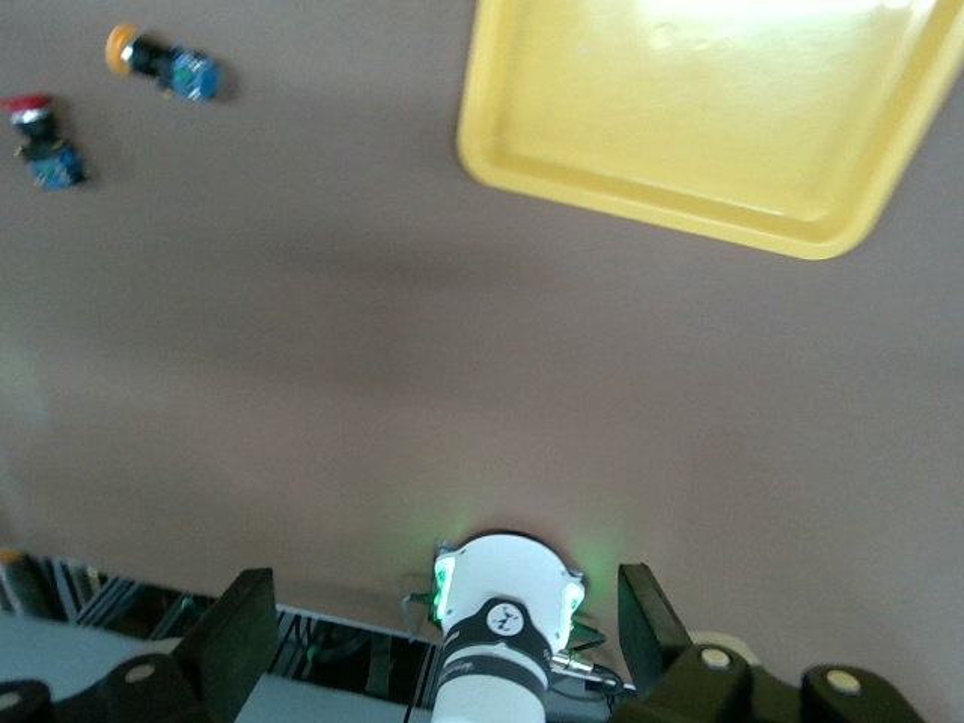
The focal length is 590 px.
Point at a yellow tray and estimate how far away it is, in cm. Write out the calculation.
Location: (710, 106)
Endpoints: (458, 130), (925, 130)
Apparent span = 925 − 458 = 467 px
True span ≈ 34.5 cm
Depth = focal length × true span ÷ apparent span = 590 × 34.5 ÷ 467 = 43.6 cm
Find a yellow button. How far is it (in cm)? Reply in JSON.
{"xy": [160, 59], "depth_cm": 47.4}
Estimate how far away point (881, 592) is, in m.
0.658
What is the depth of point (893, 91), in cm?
42.6
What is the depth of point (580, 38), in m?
0.444
